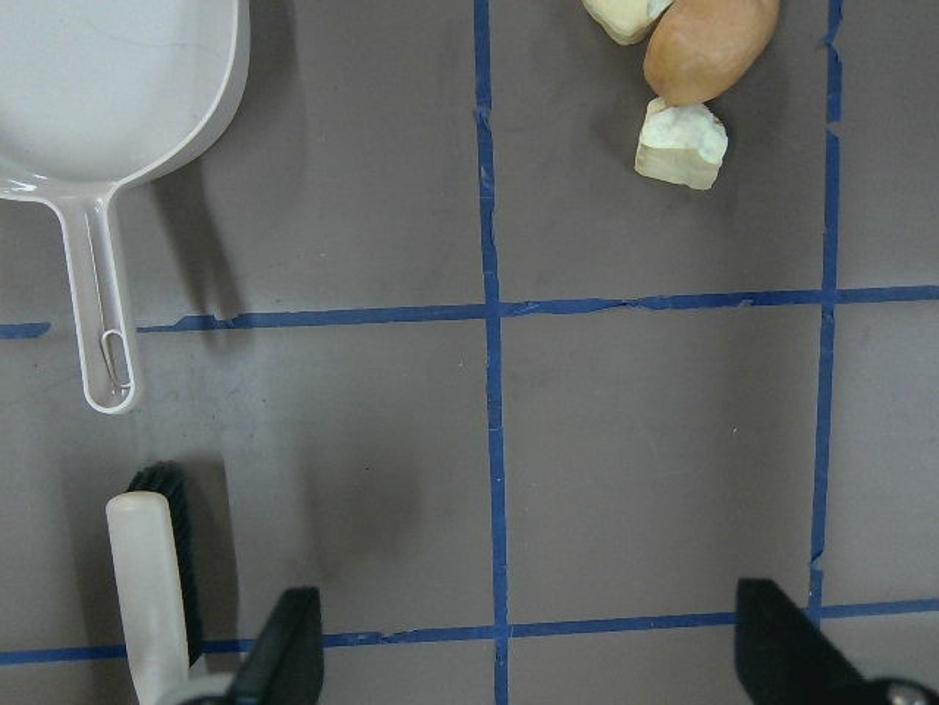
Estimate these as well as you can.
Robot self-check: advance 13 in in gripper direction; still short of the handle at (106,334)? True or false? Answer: false
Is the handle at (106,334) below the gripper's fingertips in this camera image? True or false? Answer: false
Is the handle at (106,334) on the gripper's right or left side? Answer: left
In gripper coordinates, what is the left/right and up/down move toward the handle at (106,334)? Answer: left by 8.8 in / up by 1.7 in
